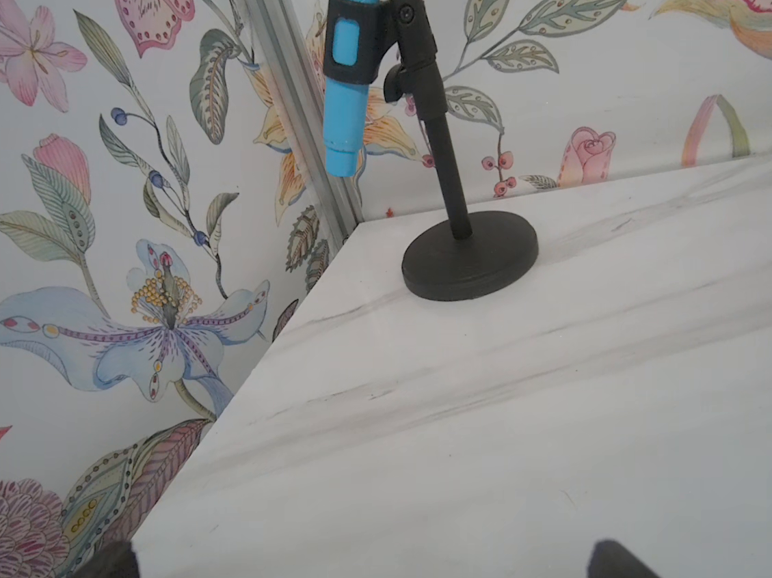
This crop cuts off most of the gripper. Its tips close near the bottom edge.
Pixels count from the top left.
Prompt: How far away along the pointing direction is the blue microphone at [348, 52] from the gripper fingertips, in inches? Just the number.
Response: 11

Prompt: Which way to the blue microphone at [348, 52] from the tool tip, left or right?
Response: left

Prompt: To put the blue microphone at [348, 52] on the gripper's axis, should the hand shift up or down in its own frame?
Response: up

